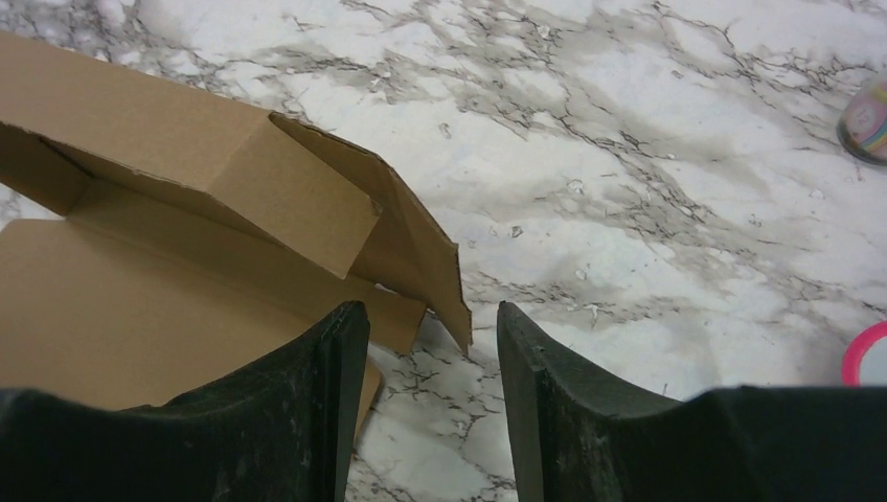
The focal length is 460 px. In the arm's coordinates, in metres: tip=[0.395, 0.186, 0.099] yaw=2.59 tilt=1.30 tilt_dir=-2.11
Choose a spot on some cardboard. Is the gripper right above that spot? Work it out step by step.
Cardboard: at (149, 141)
Spot straight below the gripper: (443, 362)
Offset right in the image ≈ -0.069 m
Offset up in the image ≈ 0.030 m
Image right, in the arm's axes = (cos(yaw), sin(yaw)) = (cos(2.59), sin(2.59)) = (-0.852, 0.524)
Image up, in the arm's axes = (-sin(yaw), cos(yaw)) = (-0.524, -0.852)
Move = offset right * image right + offset up * image up = -0.069 * (-0.852, 0.524) + 0.030 * (-0.524, -0.852) = (0.043, -0.062) m
New position = tip + move = (0.395, 0.186) + (0.043, -0.062) = (0.438, 0.124) m
Length of the move = sqrt(0.043^2 + (-0.062)^2) = 0.075 m
Lined up (within 0.02 m)? 0.075 >= 0.02, so no
